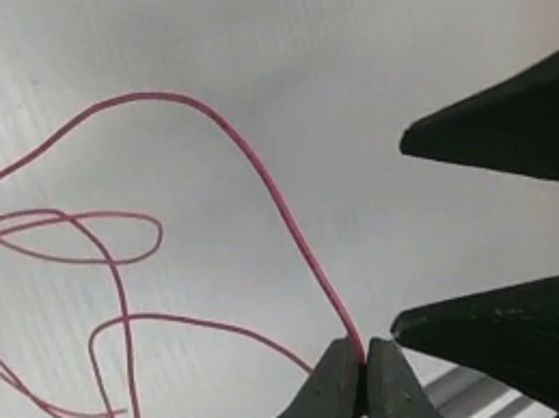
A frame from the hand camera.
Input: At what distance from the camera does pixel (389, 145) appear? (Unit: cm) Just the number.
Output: 43.4
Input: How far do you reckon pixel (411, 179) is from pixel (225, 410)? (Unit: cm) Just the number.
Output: 15.4
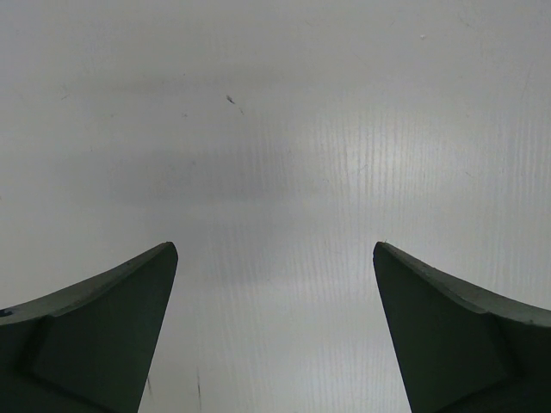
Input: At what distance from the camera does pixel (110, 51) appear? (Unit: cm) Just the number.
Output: 22.5
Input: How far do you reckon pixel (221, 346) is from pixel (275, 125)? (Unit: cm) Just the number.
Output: 17.8
